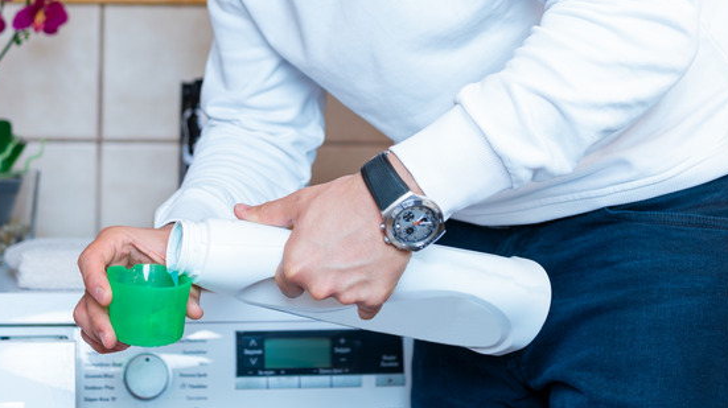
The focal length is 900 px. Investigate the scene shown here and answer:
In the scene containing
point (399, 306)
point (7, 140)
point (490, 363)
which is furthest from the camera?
point (7, 140)

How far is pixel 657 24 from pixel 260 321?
0.52 m

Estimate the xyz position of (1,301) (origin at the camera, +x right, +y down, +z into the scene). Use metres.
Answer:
(-0.37, 0.10, 0.89)

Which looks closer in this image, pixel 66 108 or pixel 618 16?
pixel 618 16

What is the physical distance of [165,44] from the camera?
1463mm

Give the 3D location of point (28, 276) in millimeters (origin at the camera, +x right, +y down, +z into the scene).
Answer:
(-353, 76, 926)

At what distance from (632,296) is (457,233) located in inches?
8.6

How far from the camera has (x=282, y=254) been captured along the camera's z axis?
61 centimetres

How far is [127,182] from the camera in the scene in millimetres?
1471

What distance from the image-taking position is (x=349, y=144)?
4.96 feet

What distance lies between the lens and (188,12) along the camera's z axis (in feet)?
4.81

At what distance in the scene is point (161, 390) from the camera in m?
0.91

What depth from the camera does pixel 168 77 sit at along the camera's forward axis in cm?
147

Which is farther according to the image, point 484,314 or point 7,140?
point 7,140

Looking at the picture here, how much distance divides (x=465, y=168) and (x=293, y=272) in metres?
0.13

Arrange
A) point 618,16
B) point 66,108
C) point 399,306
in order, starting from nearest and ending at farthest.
point 618,16
point 399,306
point 66,108

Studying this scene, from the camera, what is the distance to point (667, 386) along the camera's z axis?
0.67 metres

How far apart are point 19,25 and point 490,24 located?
757mm

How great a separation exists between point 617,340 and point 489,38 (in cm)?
26

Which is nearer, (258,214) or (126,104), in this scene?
(258,214)

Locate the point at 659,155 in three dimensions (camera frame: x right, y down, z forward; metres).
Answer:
(0.22, -0.04, 0.70)

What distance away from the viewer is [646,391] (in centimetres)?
67

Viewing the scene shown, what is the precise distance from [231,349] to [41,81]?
0.72 metres
